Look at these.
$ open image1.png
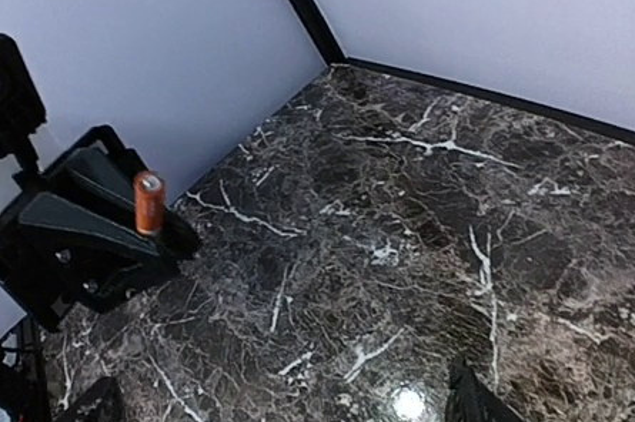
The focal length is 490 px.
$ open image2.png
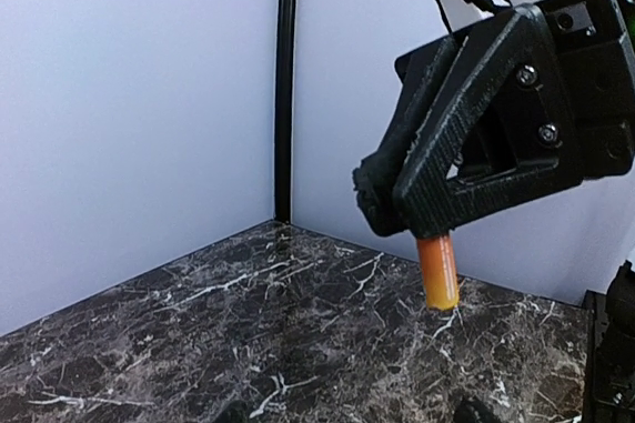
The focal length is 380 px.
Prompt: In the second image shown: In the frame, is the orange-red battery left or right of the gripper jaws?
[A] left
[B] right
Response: [B] right

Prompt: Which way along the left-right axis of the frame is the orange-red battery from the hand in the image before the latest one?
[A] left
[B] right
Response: [A] left

